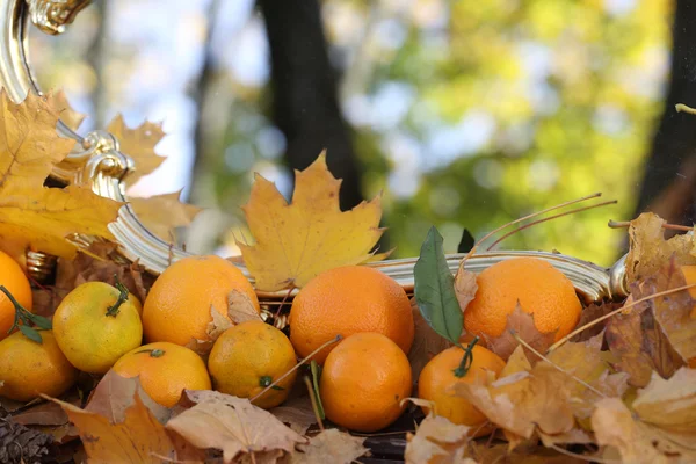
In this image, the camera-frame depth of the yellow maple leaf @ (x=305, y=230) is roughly 70.2 centimeters.
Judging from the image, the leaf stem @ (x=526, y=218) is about 9.3 centimeters long.
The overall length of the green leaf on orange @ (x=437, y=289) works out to 6.6 centimeters.
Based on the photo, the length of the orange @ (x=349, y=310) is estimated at 7.4 centimeters.
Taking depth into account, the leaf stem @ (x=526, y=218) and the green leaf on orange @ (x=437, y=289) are 10.3 centimeters apart.
